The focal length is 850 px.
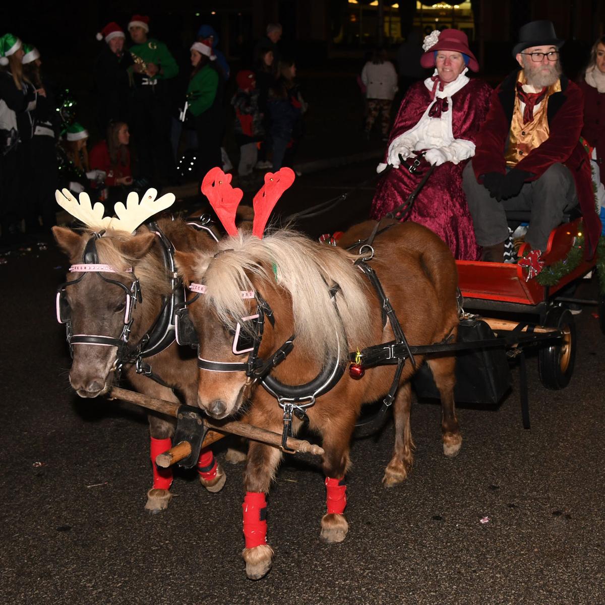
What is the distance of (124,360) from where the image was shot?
13.0 ft

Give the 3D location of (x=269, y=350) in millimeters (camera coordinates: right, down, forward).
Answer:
(-136, 200, 3553)

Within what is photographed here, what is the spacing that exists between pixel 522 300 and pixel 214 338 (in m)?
2.94

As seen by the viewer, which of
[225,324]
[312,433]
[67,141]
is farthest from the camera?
[67,141]

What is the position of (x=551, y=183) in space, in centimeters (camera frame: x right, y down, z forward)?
(165, -79, 563)

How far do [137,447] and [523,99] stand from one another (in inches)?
140

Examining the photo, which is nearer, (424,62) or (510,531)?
(510,531)

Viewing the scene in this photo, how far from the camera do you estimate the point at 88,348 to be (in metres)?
3.73

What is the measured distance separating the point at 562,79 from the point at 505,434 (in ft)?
8.38

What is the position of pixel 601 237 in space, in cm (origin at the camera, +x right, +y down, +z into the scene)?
(236, -52, 669)

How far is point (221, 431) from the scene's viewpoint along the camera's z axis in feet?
12.8

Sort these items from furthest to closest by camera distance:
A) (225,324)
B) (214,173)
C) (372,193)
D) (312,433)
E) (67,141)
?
(372,193)
(67,141)
(312,433)
(214,173)
(225,324)

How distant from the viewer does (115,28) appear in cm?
1201

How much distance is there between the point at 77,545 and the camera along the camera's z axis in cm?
415

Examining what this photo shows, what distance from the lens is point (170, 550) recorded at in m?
4.11

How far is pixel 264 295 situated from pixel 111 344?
0.78 m

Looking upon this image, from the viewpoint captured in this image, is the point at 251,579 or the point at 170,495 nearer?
the point at 251,579

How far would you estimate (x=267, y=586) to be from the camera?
380cm

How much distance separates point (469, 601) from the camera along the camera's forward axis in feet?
12.0

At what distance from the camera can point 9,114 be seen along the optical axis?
31.6ft

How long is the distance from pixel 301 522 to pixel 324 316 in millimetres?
1330

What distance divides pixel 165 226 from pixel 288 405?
1288 mm
